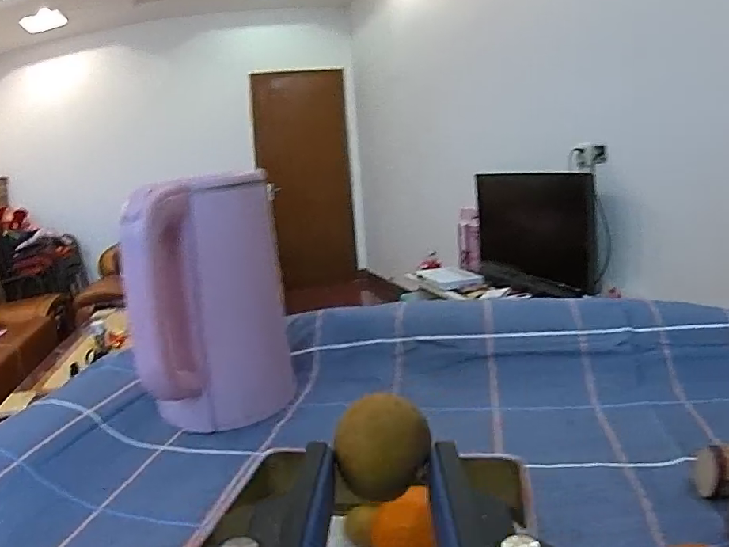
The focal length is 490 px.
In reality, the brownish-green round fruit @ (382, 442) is 2.3 cm wide.
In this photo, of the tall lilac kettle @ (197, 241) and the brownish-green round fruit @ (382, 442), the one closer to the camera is the brownish-green round fruit.
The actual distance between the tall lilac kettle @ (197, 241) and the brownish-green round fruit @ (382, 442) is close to 29.0 cm.
